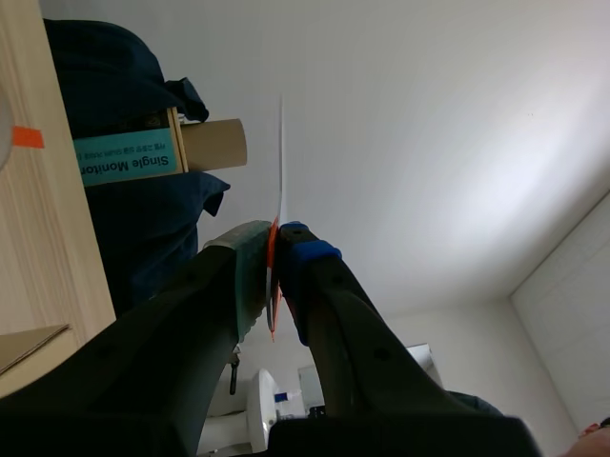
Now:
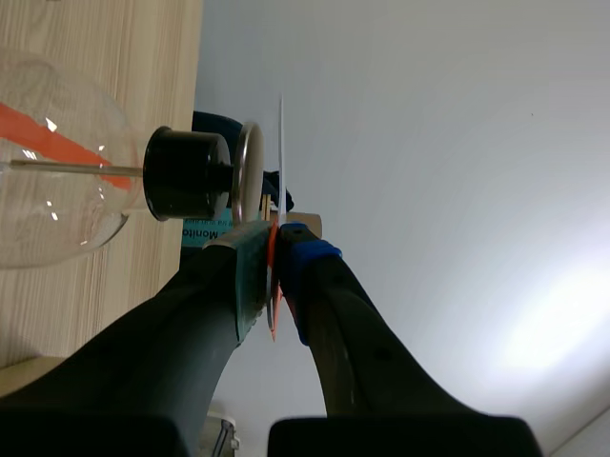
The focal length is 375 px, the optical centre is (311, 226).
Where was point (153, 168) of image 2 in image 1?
moved
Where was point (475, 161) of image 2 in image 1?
[408, 25]
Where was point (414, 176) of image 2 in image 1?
[346, 55]
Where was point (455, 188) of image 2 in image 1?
[392, 60]
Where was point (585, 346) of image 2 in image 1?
[536, 196]
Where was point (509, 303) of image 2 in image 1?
[463, 170]
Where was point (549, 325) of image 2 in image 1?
[503, 184]
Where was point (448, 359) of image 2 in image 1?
[414, 234]
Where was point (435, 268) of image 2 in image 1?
[386, 151]
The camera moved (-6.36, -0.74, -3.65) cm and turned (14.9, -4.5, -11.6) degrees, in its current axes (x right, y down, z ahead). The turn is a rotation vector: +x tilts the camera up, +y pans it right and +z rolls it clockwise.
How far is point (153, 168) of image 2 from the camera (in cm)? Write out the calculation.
In image 1: it moved, so can't triangulate
Depth ≈ 14.6 cm
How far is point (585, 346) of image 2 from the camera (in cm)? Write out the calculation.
In image 1: (536, 196)
Lens distortion: small
Without the rotation = (536, 196) rotated by (-14.9, 4.5, 11.6) degrees = (577, 348)
Parallax in x = 577 − 585 = -8 px, too small to triangulate
Depth ≈ 155.9 cm
